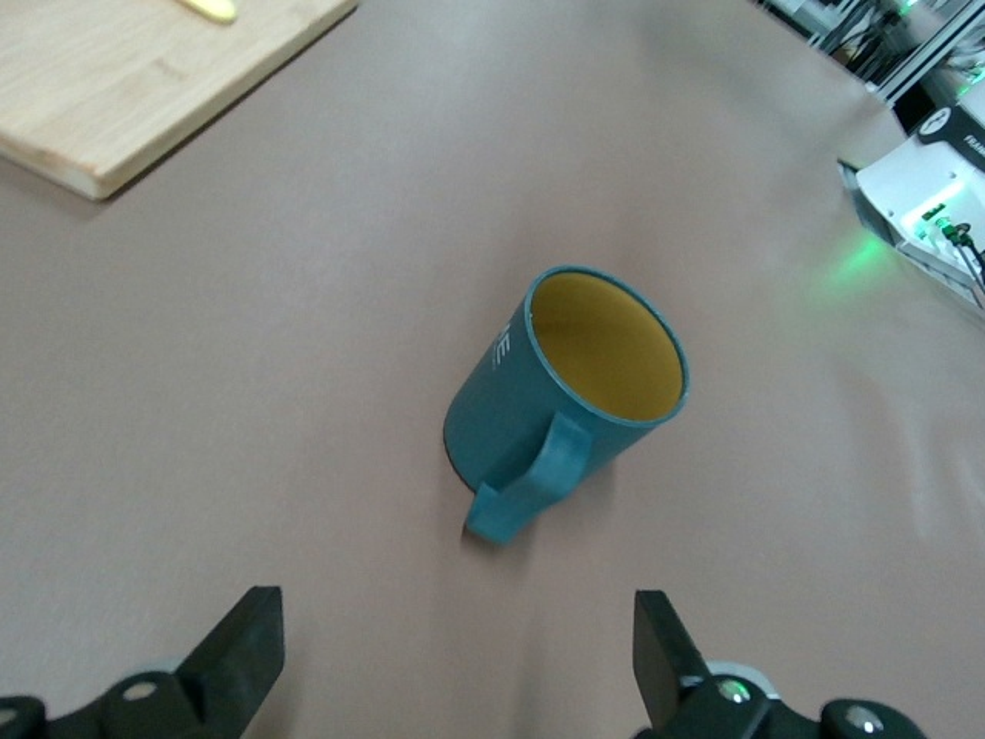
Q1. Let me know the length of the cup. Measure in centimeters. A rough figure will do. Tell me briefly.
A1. around 12 cm

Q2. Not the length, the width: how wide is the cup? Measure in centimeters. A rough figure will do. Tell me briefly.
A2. Maybe 7 cm.

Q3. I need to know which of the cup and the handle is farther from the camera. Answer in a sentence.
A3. It's the cup.

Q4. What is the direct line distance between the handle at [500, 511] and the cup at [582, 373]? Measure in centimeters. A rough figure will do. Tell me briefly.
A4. Around 9 cm, point to point.

